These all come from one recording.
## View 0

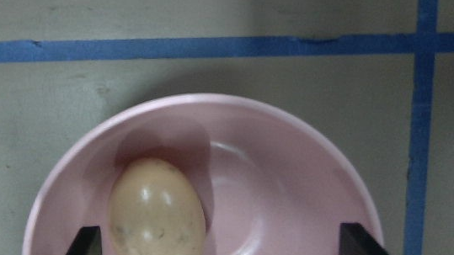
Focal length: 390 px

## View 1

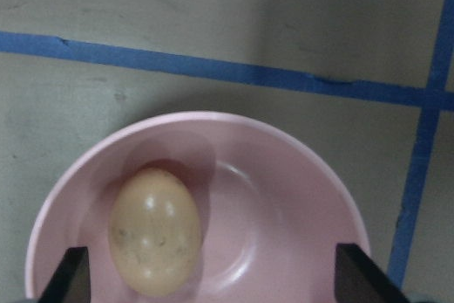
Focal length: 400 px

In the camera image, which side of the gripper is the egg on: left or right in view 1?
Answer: Left.
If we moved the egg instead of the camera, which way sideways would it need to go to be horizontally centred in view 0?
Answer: Right.
